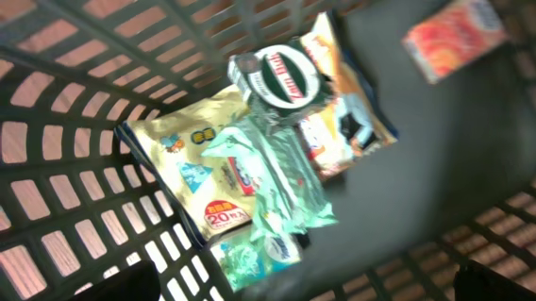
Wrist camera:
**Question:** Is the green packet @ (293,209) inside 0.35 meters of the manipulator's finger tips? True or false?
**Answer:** True.

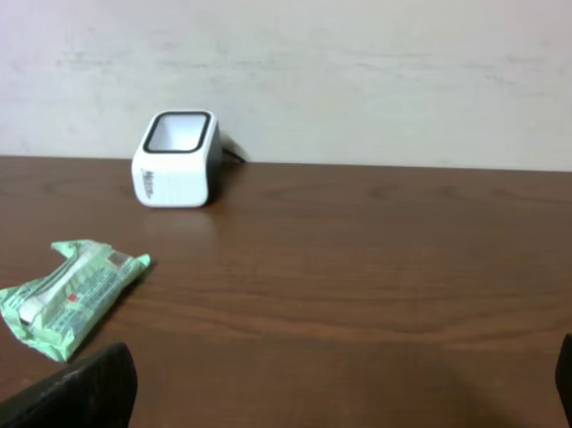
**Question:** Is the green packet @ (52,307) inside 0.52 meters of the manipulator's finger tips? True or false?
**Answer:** True.

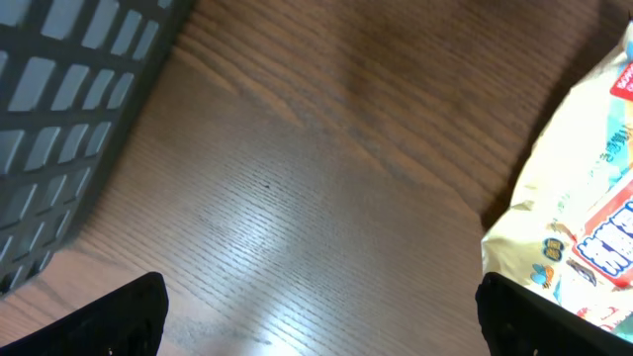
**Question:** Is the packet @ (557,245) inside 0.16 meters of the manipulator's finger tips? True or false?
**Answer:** False.

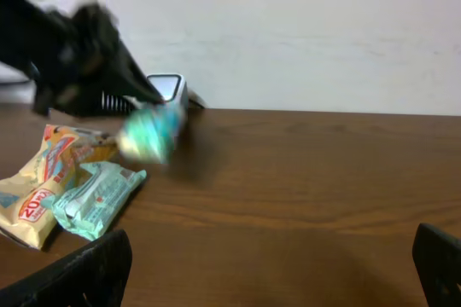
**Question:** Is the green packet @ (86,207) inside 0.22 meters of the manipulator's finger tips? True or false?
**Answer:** False.

